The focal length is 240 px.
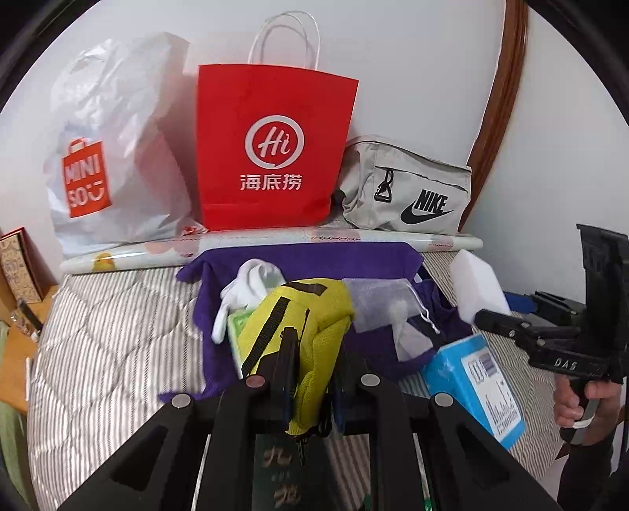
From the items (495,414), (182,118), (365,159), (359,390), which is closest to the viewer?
(359,390)

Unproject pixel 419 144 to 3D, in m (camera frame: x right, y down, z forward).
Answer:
(0.273, -0.322, 0.499)

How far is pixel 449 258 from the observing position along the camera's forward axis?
477 mm

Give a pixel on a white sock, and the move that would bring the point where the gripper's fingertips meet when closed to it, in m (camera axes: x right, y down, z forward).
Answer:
(252, 287), offset (-0.060, -0.019, 0.115)

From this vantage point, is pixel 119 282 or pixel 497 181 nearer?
pixel 119 282

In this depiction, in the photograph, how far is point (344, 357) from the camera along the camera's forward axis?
92mm

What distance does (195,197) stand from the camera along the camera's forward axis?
361 millimetres

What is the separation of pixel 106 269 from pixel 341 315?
35.8 centimetres

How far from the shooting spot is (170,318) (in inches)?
10.24

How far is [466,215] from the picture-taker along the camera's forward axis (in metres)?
0.649

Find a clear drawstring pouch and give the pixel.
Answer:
(386, 311)

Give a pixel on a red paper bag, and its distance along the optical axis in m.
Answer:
(272, 150), 0.315 m

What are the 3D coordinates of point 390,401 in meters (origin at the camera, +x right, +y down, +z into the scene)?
(0.025, 0.040, 0.065)

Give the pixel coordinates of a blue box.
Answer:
[476, 390]

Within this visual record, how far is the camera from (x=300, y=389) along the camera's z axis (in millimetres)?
86

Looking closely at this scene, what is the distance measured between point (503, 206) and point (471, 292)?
0.578m

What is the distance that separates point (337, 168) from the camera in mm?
368

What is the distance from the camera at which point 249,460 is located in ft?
0.157

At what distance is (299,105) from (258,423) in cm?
35.0

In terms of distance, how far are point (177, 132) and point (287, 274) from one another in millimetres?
276

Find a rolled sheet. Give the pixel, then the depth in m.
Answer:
(275,237), 0.343 m

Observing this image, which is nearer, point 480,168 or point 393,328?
point 393,328

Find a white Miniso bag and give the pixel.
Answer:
(111, 158)
